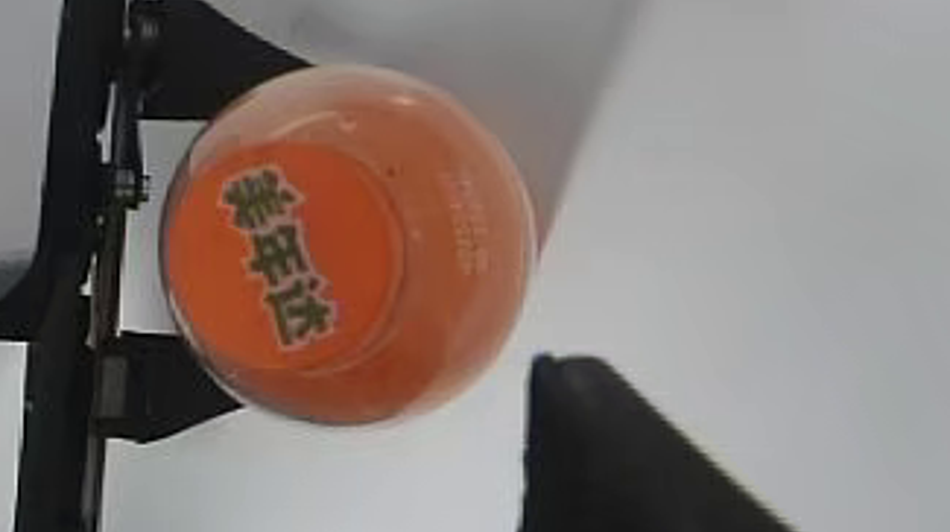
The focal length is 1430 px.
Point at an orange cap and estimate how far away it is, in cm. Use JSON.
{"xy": [285, 249], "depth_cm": 17.5}
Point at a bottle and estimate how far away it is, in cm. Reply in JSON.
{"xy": [352, 226], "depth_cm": 17.5}
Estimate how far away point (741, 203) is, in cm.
39.4
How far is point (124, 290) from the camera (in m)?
0.430
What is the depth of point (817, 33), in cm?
39.1
